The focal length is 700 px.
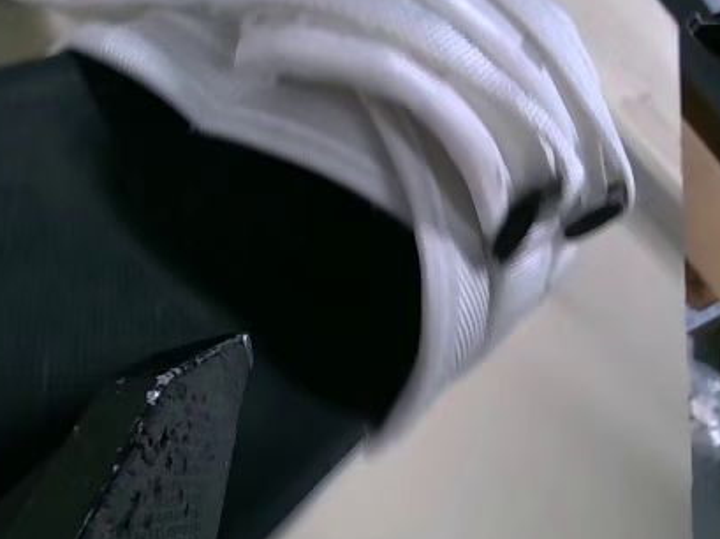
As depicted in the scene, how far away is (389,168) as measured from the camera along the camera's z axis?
0.372ft

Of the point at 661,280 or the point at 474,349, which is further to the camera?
the point at 661,280

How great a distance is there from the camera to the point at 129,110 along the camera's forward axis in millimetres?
124

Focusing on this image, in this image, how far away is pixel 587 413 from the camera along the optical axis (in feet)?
0.67

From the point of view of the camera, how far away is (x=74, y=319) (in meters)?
0.10

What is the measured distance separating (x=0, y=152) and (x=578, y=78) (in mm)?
105

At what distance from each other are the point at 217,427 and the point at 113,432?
0.85 inches

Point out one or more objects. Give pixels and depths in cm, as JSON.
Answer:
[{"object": "straps", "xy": [442, 111], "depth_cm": 10.9}]

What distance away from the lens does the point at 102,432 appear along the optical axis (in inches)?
2.74

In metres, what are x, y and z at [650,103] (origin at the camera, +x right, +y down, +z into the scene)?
(0.184, -0.106, 0.425)

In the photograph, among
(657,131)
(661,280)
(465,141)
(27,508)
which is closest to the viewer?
(27,508)

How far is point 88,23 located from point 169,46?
0.052 ft

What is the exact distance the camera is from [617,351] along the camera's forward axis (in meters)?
0.24

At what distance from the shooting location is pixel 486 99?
116mm

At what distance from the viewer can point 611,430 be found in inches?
8.19

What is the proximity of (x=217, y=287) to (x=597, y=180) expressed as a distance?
0.08m

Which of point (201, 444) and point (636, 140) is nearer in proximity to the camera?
point (201, 444)

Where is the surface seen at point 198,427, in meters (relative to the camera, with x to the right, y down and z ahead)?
(-0.019, 0.019, 0.083)
